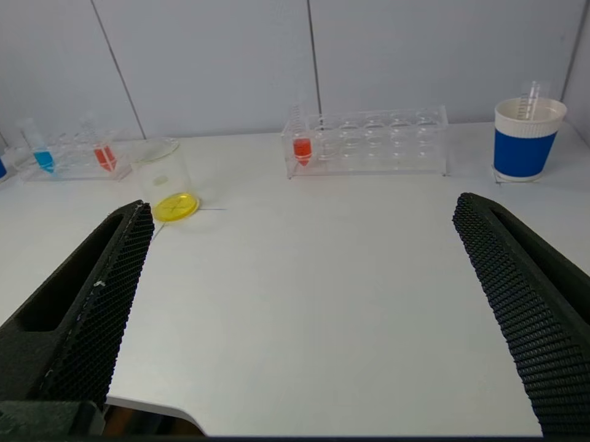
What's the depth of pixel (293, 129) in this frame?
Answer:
0.621 meters
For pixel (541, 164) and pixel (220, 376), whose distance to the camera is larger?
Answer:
Pixel (541, 164)
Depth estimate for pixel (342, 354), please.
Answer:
0.372 meters
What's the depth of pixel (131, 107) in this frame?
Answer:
0.833 meters
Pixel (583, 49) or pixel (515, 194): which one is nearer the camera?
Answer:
Pixel (515, 194)
